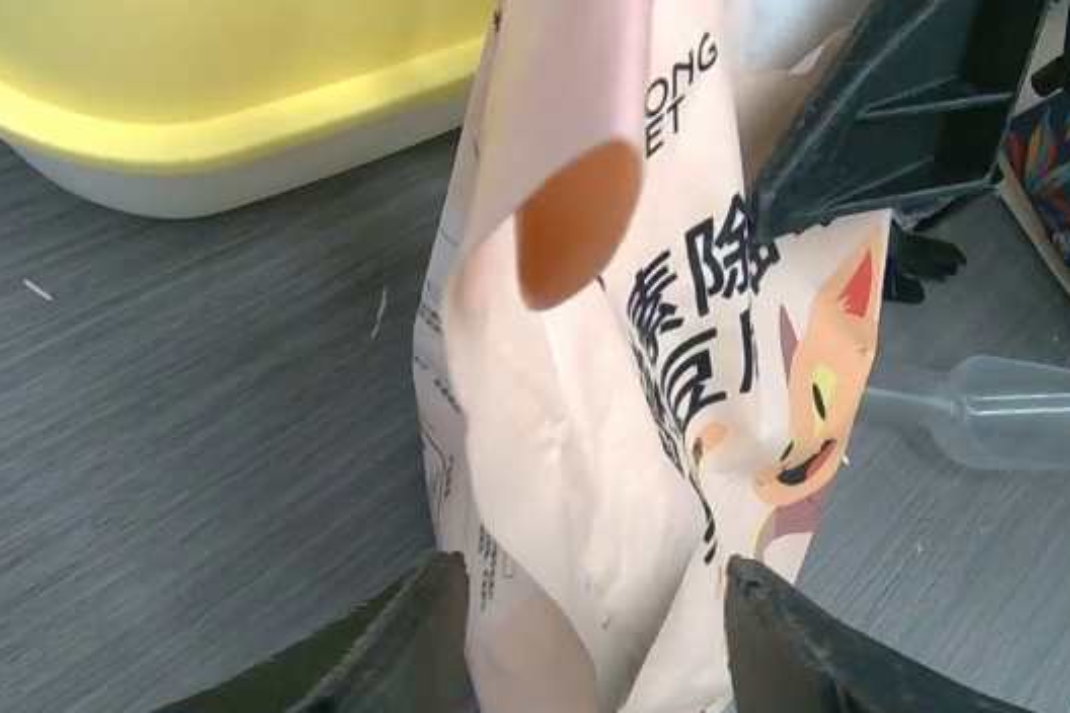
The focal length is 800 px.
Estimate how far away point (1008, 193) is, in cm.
51.8
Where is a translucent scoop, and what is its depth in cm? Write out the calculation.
Pixel: (1000, 414)
Edge pixels: (996, 357), (996, 468)
Apparent size = 468 - 357 = 111 px
Real size ~ 5.9 cm
Depth = focal length * real size / apparent size = 800 * 5.9 / 111 = 42.5 cm
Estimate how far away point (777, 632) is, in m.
0.10
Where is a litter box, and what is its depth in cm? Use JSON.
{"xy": [167, 100], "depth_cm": 22.6}
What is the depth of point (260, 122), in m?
0.24
